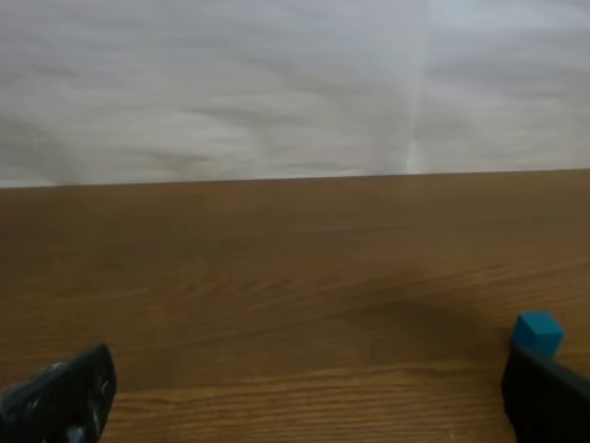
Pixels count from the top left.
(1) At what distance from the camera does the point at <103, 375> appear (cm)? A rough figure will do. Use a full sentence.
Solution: Relative to the camera, the point at <103, 375> sits at a depth of 10 centimeters.
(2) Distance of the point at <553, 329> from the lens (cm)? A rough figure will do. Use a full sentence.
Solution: The distance from the camera to the point at <553, 329> is 31 centimeters.
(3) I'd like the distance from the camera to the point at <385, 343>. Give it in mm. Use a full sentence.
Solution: Measured from the camera, the point at <385, 343> is 336 millimeters away.
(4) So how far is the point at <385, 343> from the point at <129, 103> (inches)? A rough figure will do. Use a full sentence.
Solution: The Euclidean distance from the point at <385, 343> to the point at <129, 103> measures 18 inches.
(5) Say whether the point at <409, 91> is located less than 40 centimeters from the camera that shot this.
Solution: No.
